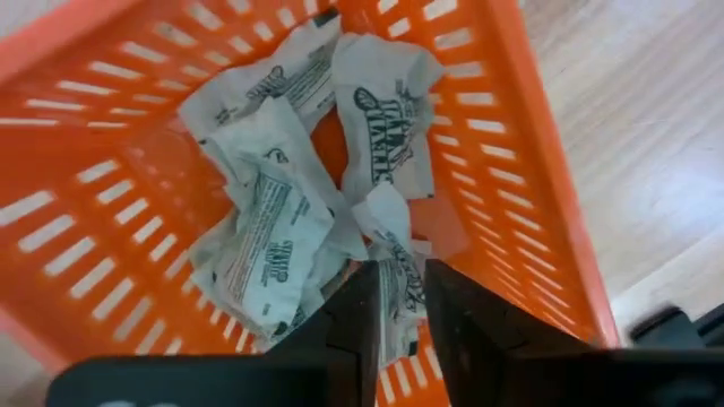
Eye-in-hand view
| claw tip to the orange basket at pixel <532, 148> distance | 5.3 cm |
